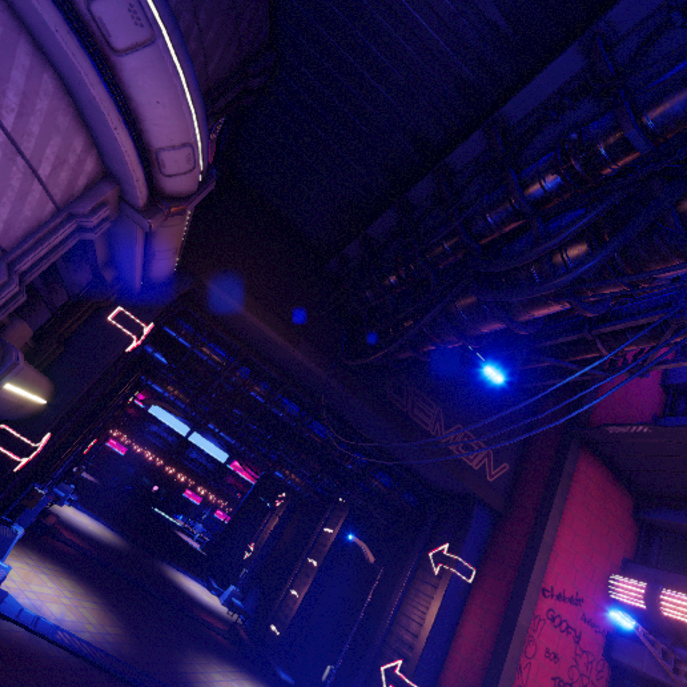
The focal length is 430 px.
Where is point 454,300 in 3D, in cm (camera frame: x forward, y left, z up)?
(989, -258, 102)

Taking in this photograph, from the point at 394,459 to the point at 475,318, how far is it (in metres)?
9.40

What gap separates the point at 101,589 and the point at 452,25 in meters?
19.9

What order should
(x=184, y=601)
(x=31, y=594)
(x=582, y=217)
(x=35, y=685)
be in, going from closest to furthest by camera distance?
(x=582, y=217) → (x=35, y=685) → (x=31, y=594) → (x=184, y=601)

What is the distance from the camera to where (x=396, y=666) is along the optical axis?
563 inches

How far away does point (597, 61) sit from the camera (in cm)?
595

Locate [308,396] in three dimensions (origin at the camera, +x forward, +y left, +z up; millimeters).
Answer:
(16323, 1353, -1980)

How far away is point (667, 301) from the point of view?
11689 millimetres

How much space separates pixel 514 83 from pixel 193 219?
30.8ft

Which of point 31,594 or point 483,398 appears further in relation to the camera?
point 483,398

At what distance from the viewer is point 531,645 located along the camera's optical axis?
12.9 metres

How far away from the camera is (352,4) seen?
772cm

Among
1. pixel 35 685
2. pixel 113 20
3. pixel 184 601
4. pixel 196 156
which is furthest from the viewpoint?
pixel 184 601

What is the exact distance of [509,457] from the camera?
54.2 ft

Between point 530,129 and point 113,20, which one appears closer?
point 113,20

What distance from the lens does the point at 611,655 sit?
1388 centimetres

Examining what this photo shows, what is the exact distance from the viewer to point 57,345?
10570 millimetres

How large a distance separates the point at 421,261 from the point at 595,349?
24.0 ft

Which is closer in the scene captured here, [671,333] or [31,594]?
[671,333]

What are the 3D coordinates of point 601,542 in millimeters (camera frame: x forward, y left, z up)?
(14970, -8855, -6820)

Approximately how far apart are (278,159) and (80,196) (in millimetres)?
6444

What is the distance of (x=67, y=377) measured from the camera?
10850 mm

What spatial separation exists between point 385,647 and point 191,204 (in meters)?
15.6
